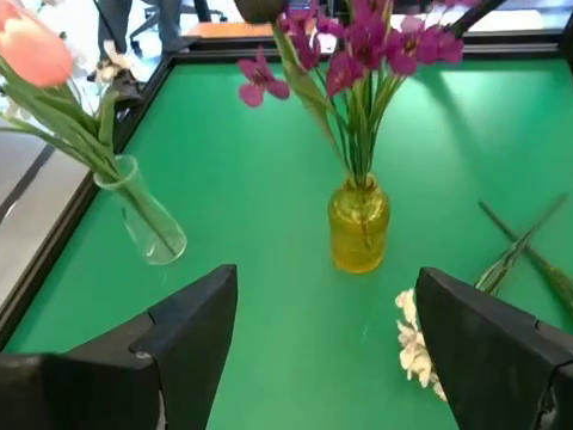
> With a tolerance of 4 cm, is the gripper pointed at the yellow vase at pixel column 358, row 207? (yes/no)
no
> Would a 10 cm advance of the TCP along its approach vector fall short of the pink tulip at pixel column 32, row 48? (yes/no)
yes
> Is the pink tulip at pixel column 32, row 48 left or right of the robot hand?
left
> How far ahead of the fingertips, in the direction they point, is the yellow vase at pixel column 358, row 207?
approximately 257 mm
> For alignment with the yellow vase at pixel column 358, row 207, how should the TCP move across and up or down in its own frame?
right: 58 mm, then down: 61 mm
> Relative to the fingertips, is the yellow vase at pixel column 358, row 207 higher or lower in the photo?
higher
